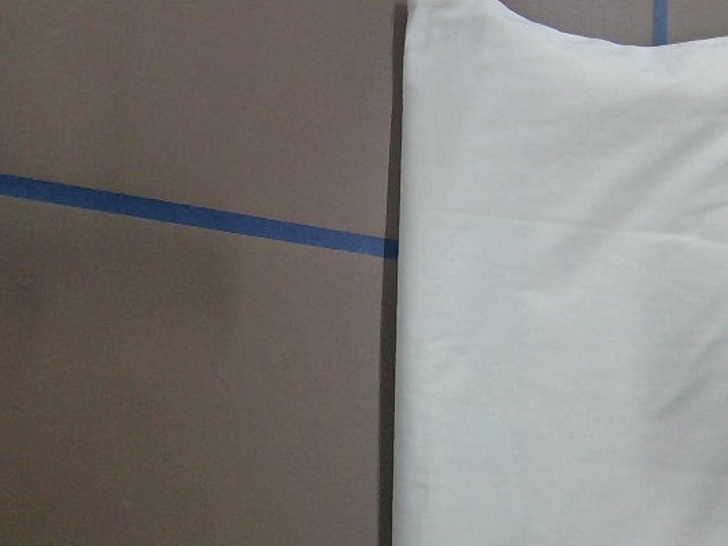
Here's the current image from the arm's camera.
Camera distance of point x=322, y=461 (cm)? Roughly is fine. 30
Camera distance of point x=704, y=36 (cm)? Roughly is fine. 40
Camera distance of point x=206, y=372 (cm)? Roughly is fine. 30
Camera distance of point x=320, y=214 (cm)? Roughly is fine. 32
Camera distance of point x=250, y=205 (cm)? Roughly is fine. 32
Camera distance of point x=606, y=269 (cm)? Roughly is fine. 35
